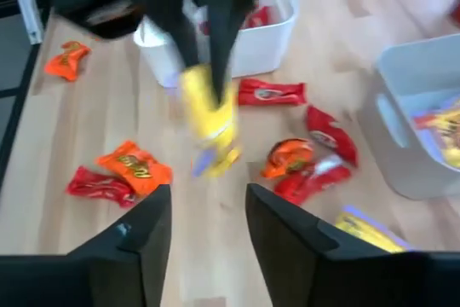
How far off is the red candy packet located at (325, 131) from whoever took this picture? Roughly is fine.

30 centimetres

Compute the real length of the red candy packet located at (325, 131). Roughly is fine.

7 centimetres

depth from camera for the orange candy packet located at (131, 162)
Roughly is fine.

32 centimetres

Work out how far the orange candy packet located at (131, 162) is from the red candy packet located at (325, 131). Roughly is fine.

22 centimetres

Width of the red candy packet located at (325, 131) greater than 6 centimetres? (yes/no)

No

